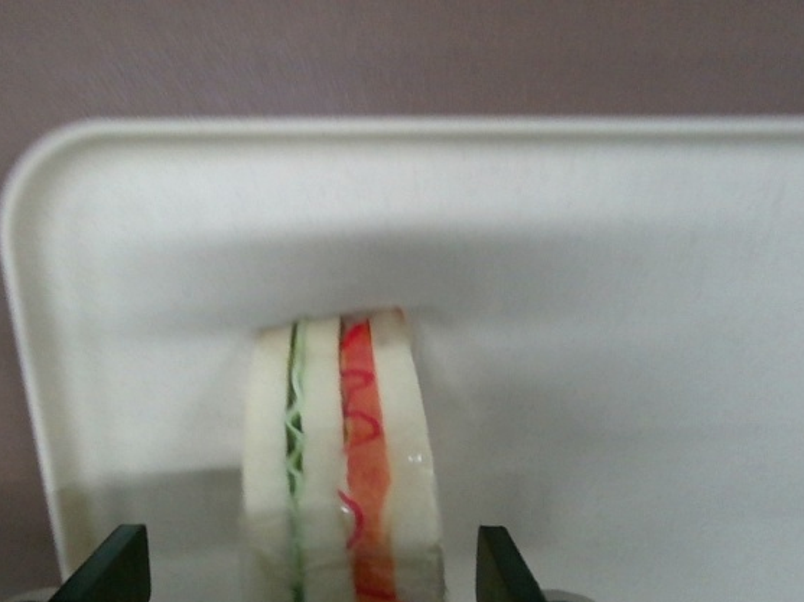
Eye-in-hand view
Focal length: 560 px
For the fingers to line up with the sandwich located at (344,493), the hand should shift 0.8 centimeters to the right.
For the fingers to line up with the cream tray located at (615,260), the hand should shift 9.4 centimeters to the right.
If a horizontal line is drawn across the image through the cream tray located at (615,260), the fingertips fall below it.
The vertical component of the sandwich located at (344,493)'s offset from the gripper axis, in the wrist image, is 2.0 centimeters up.
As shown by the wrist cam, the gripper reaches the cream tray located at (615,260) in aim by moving up.
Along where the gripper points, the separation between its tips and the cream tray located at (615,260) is 2.6 centimeters.
